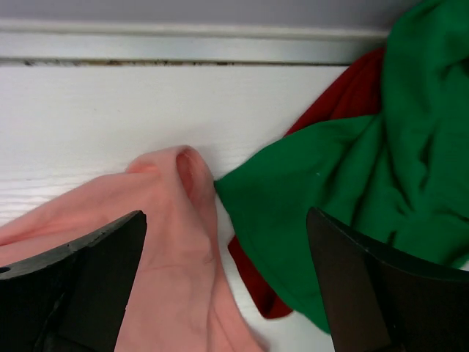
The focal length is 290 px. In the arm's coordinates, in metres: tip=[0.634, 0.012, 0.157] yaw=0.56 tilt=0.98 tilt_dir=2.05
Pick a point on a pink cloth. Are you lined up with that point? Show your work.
Pink cloth: at (181, 307)
Going straight down, the gripper lands at: (218, 212)
Gap right in the image ≈ -0.031 m
Gap up in the image ≈ -0.074 m
Image right, in the arm's axes = (cos(yaw), sin(yaw)) = (cos(0.56), sin(0.56)) = (0.847, 0.531)
Image up, in the arm's axes = (-sin(yaw), cos(yaw)) = (-0.531, 0.847)
Move = gap right * image right + gap up * image up = -0.031 * (0.847, 0.531) + (-0.074) * (-0.531, 0.847) = (0.013, -0.079) m
Target = tip + move = (0.634, 0.012) + (0.013, -0.079) = (0.647, -0.067) m
Length of the move = sqrt(0.013^2 + (-0.079)^2) = 0.080 m
Lined up (within 0.02 m)? 0.080 >= 0.02, so no
